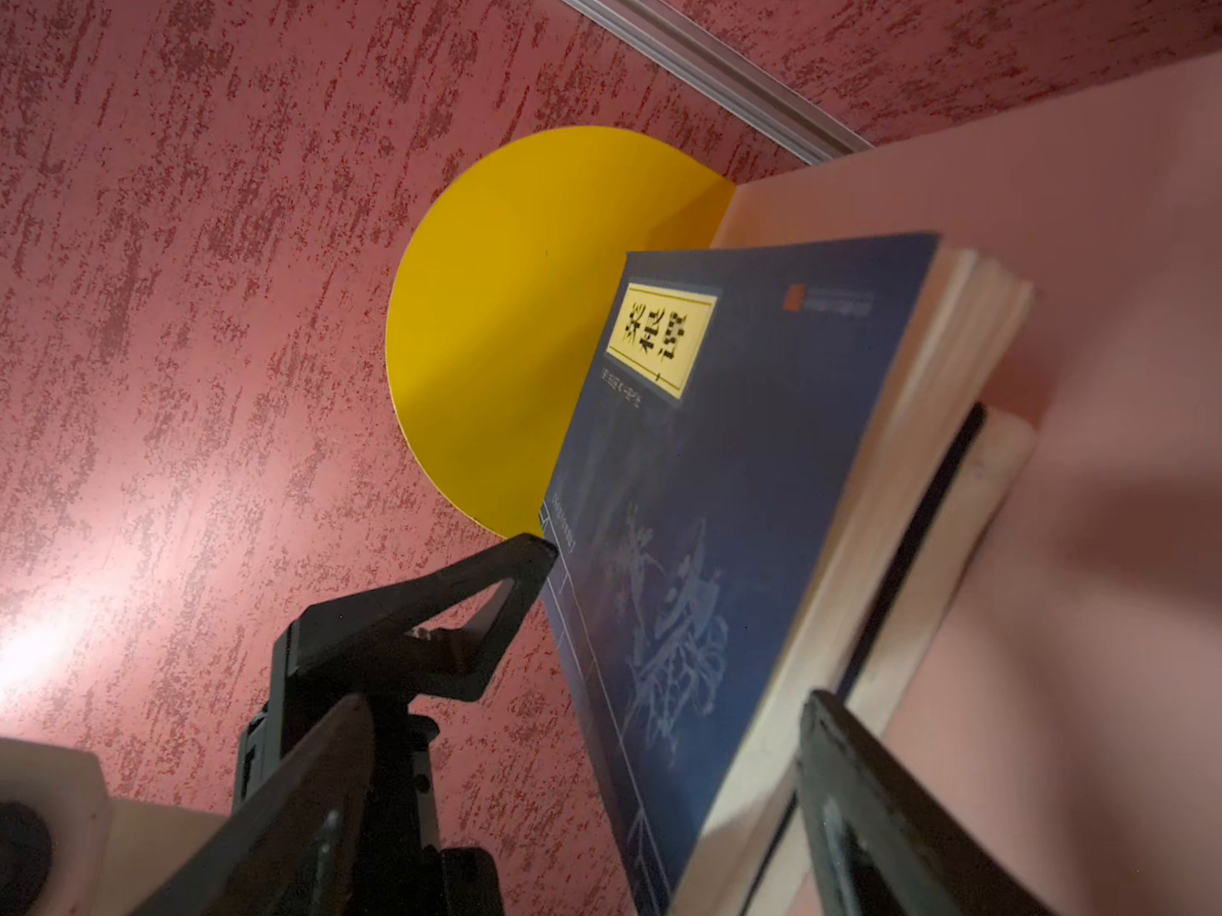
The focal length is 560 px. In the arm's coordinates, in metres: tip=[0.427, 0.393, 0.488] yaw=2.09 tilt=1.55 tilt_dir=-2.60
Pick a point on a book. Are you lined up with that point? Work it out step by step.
Book: pixel (789, 371)
Where the gripper would land, going straight down: (733, 788)
Error right in the picture ≈ 0.056 m
Error up in the picture ≈ 0.048 m
Picture right, in the arm's axes = (cos(yaw), sin(yaw)) = (cos(2.09), sin(2.09)) = (-0.496, 0.868)
Picture up, in the arm's axes = (-sin(yaw), cos(yaw)) = (-0.868, -0.496)
Move = error right * picture right + error up * picture up = 0.056 * (-0.496, 0.868) + 0.048 * (-0.868, -0.496) = (-0.069, 0.025) m
New position = tip + move = (0.427, 0.393) + (-0.069, 0.025) = (0.358, 0.418) m
Length of the move = sqrt((-0.069)^2 + 0.025^2) = 0.073 m
Lined up (within 0.02 m)? 0.073 >= 0.02, so no
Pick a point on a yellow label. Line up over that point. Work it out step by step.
Yellow label: pixel (662, 322)
Where the gripper would land, going straight down: (733, 788)
Error right in the picture ≈ 0.032 m (measured parallel to the ground, though from here the point appears left of the landing spot)
Error up in the picture ≈ 0.131 m
Picture right, in the arm's axes = (cos(yaw), sin(yaw)) = (cos(2.09), sin(2.09)) = (-0.496, 0.868)
Picture up, in the arm's axes = (-sin(yaw), cos(yaw)) = (-0.868, -0.496)
Move = error right * picture right + error up * picture up = 0.032 * (-0.496, 0.868) + 0.131 * (-0.868, -0.496) = (-0.130, -0.037) m
New position = tip + move = (0.427, 0.393) + (-0.130, -0.037) = (0.297, 0.356) m
Length of the move = sqrt((-0.130)^2 + (-0.037)^2) = 0.135 m
Lined up before moving (within 0.02 m)? 0.135 >= 0.02, so no
